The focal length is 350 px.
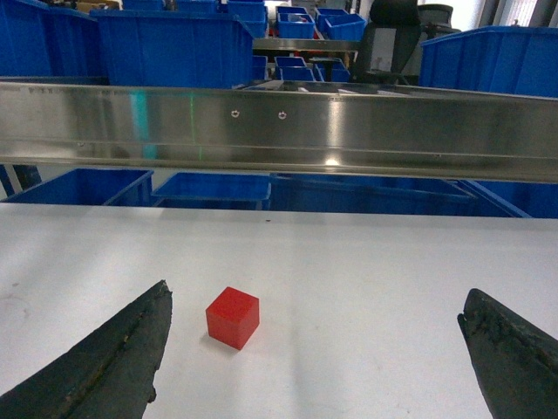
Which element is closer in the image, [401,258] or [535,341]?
[535,341]

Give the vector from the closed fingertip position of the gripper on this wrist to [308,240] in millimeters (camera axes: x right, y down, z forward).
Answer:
(19, 10, 365)

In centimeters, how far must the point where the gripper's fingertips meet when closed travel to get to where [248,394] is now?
21.6

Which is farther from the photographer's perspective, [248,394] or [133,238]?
[133,238]

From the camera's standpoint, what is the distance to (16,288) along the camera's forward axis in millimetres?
371

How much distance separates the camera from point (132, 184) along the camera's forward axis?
131.1 cm

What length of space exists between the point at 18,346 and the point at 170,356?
13.9 centimetres

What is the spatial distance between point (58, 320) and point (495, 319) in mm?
378

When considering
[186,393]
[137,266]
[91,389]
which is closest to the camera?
[91,389]

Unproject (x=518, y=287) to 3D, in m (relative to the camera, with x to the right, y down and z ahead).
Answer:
(0.268, 0.083, 0.402)

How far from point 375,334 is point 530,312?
0.584 feet

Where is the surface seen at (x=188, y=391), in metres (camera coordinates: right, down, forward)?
(-0.079, 0.140, 0.276)

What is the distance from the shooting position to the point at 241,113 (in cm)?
42.3

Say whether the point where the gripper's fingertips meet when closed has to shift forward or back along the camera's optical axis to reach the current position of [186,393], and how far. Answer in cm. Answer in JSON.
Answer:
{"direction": "forward", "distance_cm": 17.4}

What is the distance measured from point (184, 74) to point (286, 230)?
2.005ft

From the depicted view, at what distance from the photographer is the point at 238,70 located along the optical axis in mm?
950

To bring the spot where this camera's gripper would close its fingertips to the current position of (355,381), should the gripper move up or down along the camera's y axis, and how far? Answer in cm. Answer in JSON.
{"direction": "down", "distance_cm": 11.5}

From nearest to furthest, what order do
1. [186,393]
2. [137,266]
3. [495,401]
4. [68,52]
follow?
[495,401] < [186,393] < [137,266] < [68,52]

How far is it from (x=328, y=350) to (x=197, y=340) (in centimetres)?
12.0

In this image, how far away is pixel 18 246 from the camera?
0.434m

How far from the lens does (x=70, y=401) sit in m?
0.060

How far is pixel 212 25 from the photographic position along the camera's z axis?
837 mm

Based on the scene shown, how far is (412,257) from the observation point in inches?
17.48

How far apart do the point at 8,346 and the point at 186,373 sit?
0.166m

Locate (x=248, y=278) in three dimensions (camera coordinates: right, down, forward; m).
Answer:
(-0.044, 0.071, 0.397)

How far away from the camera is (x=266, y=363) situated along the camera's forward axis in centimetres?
30.1

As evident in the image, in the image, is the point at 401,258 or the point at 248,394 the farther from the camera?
the point at 401,258
